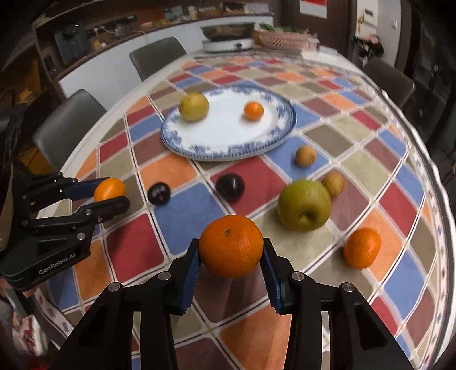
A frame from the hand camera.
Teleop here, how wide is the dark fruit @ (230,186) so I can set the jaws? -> Roughly 2.7 centimeters
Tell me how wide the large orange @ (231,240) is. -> Roughly 3.8 centimeters
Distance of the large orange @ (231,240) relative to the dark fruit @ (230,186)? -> Roughly 8.3 centimeters
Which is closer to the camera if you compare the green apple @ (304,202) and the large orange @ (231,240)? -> The large orange
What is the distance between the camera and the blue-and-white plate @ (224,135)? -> Roughly 24.2 centimeters
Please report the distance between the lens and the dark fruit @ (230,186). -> Roughly 17.2 centimeters
